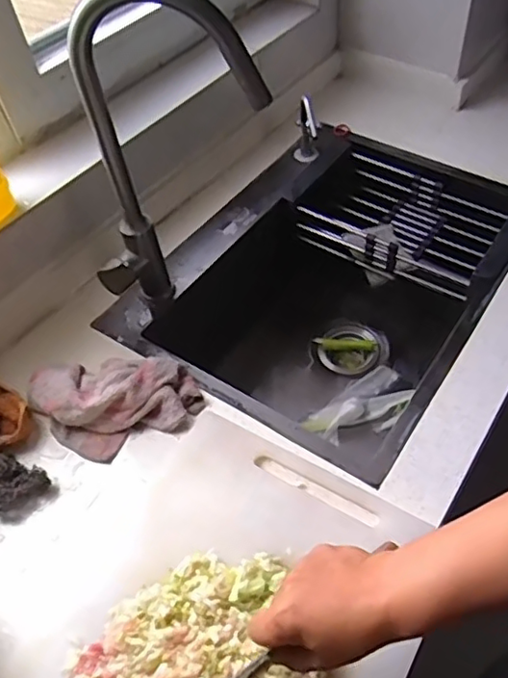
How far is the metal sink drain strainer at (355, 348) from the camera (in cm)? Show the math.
Opposite edges: (314, 348), (390, 348)
Physical size ≈ 14.3 cm
Size in pixels = 390 - 314 = 76 px
Focal length ≈ 590 px
Depth = focal length * physical size / size in pixels = 590 * 14.3 / 76 = 111.0 cm
